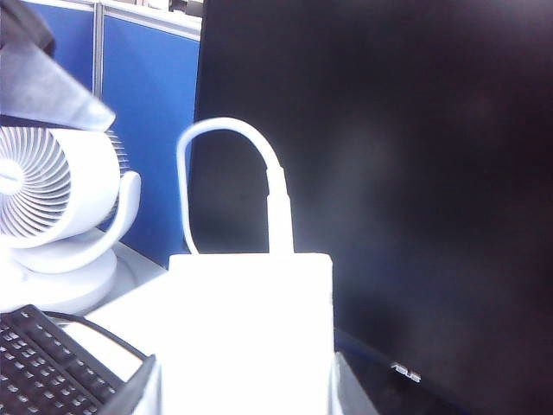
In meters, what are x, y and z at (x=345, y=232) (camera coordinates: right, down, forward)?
(0.063, 0.026, 0.388)

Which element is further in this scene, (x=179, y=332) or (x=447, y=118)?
(x=447, y=118)

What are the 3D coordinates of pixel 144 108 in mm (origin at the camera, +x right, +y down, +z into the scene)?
(-229, -164, 661)

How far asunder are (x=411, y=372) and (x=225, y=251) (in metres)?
0.245

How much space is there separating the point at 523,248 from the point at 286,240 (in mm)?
270

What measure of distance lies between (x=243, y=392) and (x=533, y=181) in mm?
285

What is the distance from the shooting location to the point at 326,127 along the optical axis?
36.5cm

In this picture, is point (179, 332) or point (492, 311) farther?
point (492, 311)

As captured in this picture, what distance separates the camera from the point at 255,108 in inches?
15.81

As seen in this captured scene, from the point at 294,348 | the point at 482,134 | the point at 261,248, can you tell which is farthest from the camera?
the point at 261,248

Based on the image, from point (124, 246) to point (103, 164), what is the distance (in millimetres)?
278

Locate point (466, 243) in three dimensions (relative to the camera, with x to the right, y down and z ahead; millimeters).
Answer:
(154, 31, 329)

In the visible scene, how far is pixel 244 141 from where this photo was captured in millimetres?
422

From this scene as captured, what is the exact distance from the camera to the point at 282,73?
372mm

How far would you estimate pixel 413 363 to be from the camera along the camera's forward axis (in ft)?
1.282

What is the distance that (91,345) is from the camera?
1.696 ft

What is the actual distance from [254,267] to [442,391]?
368 mm

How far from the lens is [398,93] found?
0.321 metres

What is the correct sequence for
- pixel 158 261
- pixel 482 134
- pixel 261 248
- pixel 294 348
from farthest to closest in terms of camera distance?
1. pixel 158 261
2. pixel 261 248
3. pixel 482 134
4. pixel 294 348

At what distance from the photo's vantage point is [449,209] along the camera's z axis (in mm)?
328

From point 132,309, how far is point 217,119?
0.340 metres

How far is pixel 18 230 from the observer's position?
21.15 inches

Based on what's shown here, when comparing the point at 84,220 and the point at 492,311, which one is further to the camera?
the point at 84,220
